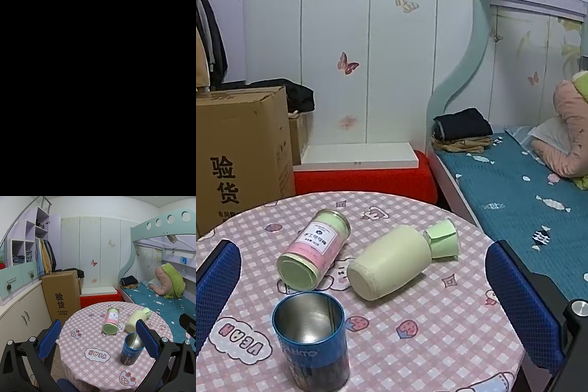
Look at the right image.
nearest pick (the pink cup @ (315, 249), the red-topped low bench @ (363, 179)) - the pink cup
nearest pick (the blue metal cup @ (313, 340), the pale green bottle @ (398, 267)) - the blue metal cup
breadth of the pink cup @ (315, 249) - 7 cm
